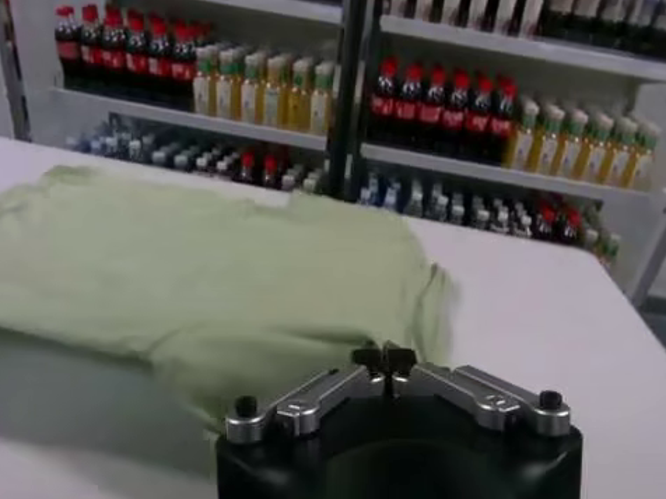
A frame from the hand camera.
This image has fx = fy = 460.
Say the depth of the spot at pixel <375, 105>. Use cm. 135.8 cm
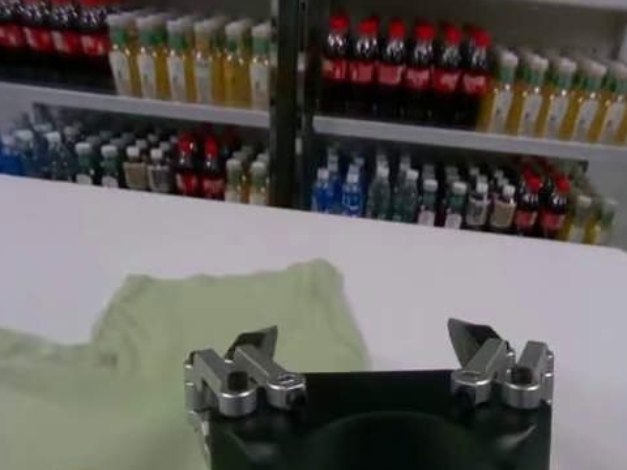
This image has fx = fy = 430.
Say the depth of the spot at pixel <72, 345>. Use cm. 28.0 cm
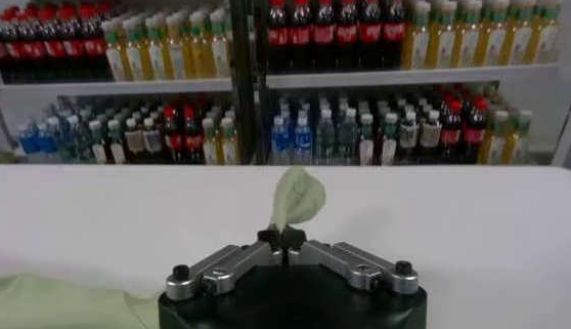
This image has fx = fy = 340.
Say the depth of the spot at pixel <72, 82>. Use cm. 112.4 cm
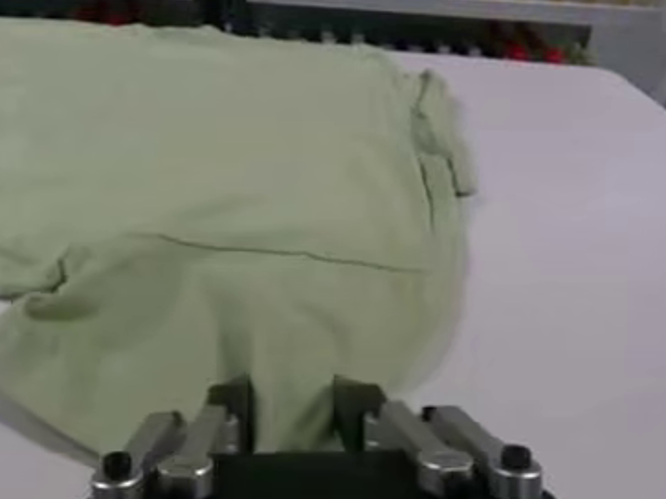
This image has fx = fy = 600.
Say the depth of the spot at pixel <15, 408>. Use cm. 21.4 cm
